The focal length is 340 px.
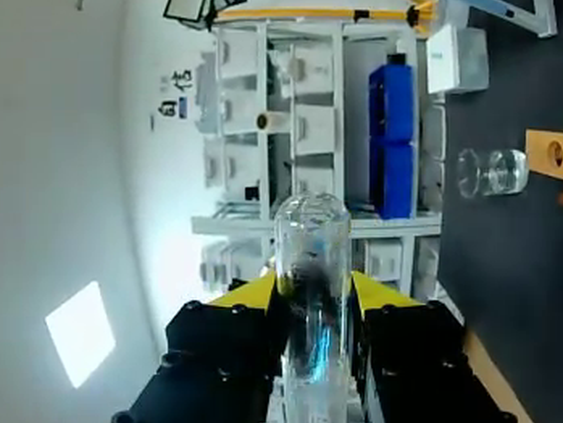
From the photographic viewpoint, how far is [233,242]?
7.509 feet

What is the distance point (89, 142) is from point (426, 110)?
7.564ft

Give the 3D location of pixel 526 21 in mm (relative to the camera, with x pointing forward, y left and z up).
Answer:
(246, -257, 189)

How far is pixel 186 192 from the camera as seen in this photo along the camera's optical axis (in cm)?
255.7

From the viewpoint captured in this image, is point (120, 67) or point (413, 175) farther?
point (120, 67)

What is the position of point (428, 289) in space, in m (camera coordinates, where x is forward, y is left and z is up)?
(2.037, -0.931, -0.539)

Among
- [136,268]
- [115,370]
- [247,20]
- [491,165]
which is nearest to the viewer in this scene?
[491,165]

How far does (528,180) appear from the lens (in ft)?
1.16

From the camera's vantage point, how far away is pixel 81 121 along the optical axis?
6.592ft

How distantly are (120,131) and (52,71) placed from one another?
35.32 inches

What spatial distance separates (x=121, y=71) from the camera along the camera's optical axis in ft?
7.75

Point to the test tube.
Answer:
(313, 422)

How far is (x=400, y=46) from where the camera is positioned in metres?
1.68

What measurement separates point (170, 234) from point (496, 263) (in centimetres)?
254.8

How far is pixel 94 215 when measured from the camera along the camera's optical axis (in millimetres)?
2255

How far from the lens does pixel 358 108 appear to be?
7.339ft

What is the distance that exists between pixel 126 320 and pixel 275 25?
257.5 cm

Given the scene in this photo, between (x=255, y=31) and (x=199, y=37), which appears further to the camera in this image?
(x=199, y=37)
